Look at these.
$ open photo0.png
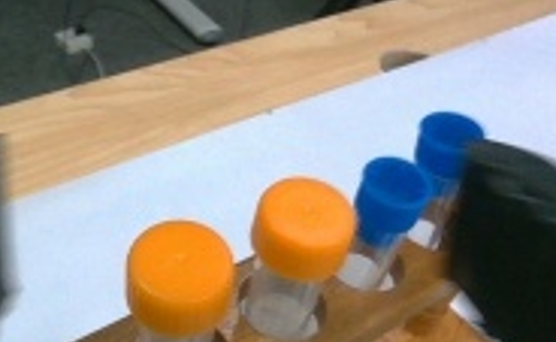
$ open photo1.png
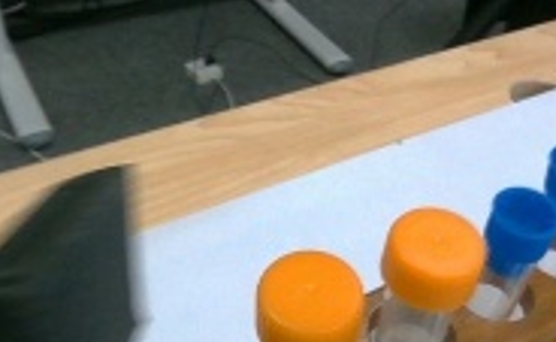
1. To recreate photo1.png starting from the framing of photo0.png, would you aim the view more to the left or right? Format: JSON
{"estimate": "left"}
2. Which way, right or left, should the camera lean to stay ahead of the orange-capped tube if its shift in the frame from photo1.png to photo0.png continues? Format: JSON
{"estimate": "left"}
